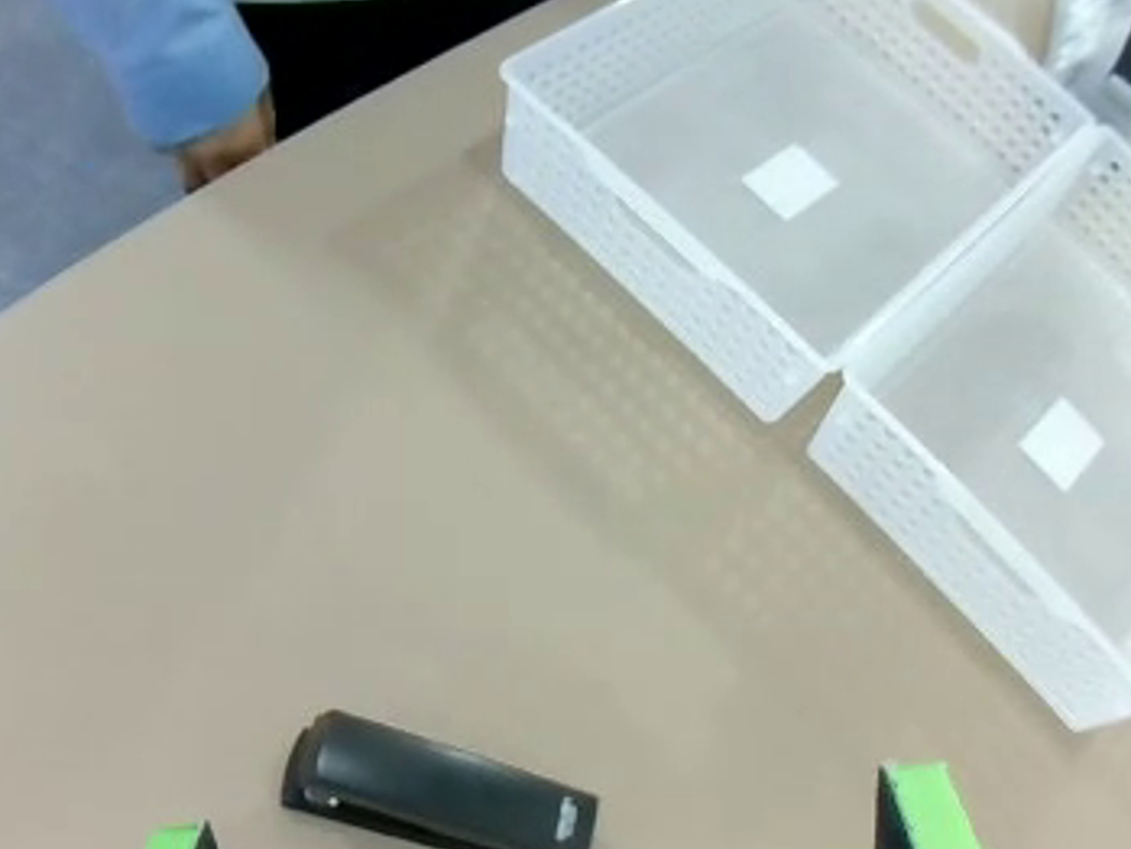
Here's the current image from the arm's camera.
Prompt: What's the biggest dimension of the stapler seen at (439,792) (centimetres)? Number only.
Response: 12

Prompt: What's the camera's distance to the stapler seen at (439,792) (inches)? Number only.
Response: 16

